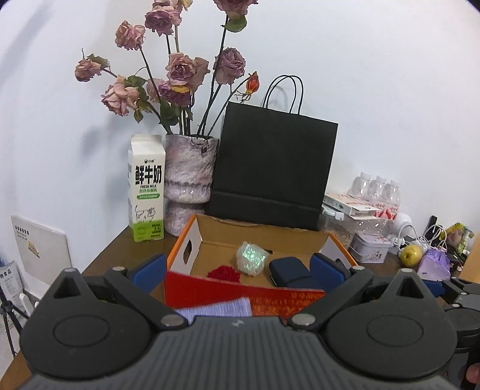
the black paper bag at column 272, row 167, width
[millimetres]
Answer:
about 246 millimetres
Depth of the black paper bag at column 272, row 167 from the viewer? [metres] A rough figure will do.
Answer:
about 0.48 metres
